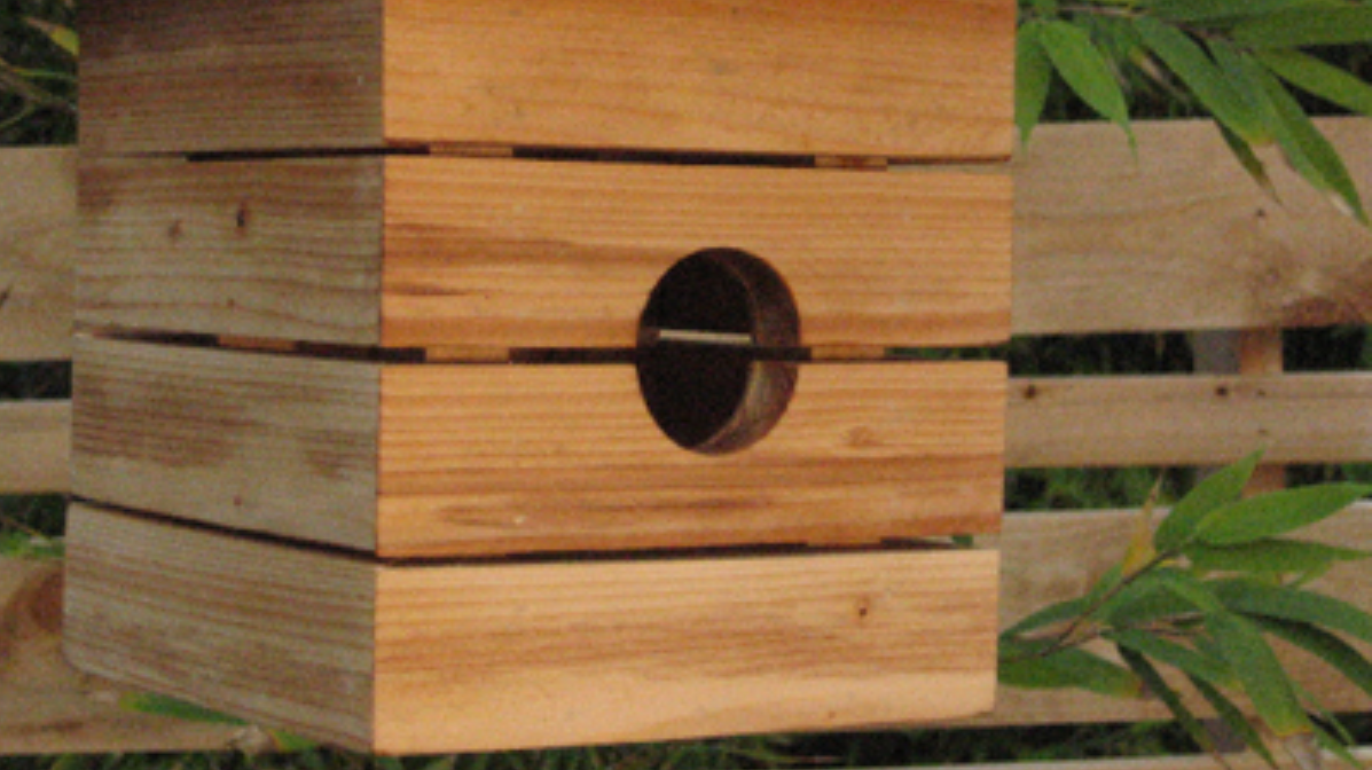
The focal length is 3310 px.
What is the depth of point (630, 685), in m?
0.690
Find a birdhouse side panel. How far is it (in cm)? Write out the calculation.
Position in the image: (228, 438)
Edge pixels: (73, 407), (376, 469)
Span in the image = sqrt((376 - 73)^2 + (469 - 407)^2) = 309 px
True span ≈ 6.8 cm
Distance = focal length * true span / span in the image = 3310 * 6.8 / 309 = 72.8 cm
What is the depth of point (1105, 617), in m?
0.907
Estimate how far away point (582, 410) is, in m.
0.690
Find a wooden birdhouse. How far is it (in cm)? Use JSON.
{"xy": [562, 190], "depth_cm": 68.7}
